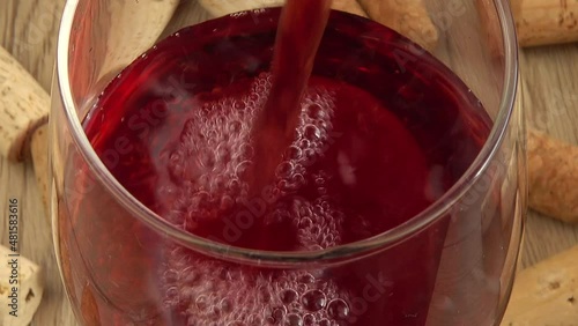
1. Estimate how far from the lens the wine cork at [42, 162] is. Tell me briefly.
Seen from the camera, the wine cork at [42, 162] lies at a depth of 43.5 centimeters.
